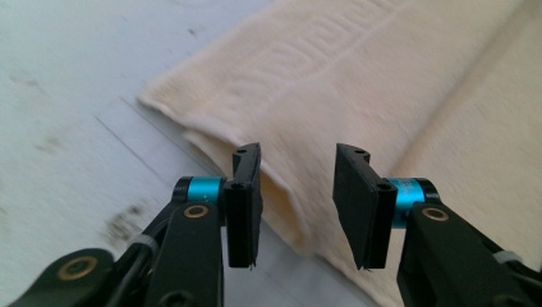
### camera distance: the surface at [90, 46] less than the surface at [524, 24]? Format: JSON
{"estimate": true}

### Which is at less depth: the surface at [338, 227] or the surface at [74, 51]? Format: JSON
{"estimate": "surface at [338, 227]"}

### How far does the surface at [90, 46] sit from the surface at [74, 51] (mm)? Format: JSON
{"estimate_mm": 11}

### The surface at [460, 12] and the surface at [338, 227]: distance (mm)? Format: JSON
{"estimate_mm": 249}

